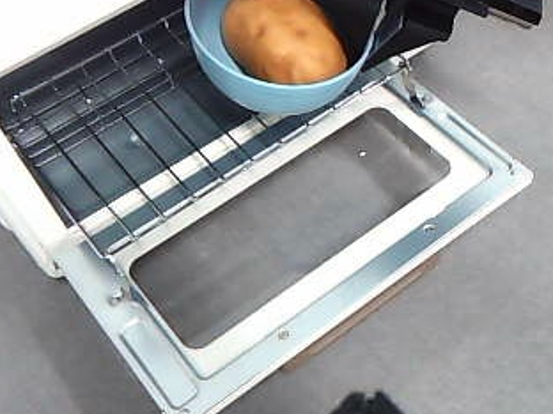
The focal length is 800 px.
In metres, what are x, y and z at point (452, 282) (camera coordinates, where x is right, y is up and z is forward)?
(0.124, -0.053, 0.556)

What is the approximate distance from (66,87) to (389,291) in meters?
0.286

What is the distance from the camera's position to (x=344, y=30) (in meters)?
0.541

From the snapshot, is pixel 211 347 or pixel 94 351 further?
pixel 94 351

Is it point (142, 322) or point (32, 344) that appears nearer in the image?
point (142, 322)

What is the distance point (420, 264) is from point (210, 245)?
15.7cm

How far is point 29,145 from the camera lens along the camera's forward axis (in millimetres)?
605

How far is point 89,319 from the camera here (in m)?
0.581

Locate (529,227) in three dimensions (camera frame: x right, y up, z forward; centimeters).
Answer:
(18.4, -1.4, 57.1)

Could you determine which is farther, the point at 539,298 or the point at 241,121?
the point at 241,121

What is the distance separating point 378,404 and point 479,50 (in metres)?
0.600

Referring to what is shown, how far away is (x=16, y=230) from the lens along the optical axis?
52.0 cm

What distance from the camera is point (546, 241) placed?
56.2 cm

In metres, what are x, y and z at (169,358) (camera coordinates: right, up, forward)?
(-0.066, -0.095, 0.507)

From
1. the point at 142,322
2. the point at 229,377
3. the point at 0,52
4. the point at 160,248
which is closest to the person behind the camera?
the point at 0,52

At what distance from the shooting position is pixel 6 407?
54.9 centimetres

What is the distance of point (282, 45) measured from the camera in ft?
1.717

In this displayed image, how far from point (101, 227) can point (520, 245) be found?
0.966ft

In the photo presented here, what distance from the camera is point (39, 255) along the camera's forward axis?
21.60 inches

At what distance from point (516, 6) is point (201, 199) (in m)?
0.250

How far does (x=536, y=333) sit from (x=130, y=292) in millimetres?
272

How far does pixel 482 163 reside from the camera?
22.10 inches

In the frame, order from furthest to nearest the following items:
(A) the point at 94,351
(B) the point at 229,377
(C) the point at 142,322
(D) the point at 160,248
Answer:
(D) the point at 160,248 > (A) the point at 94,351 > (C) the point at 142,322 > (B) the point at 229,377
